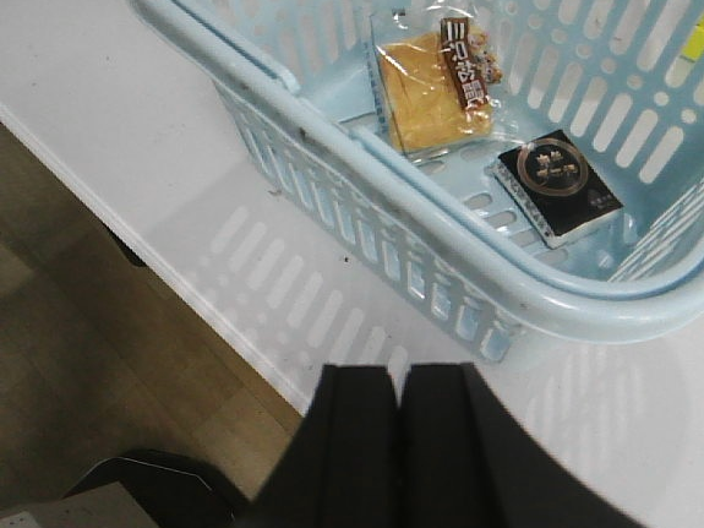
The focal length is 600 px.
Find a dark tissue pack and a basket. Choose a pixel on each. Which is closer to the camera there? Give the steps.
Dark tissue pack: at (545, 174), depth ≈ 41.1 cm
Basket: at (659, 74), depth ≈ 35.7 cm
Comparison: 35.7 < 41.1
Answer: basket
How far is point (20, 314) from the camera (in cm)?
125.8
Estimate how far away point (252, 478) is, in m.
1.117
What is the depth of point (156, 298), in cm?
126.7
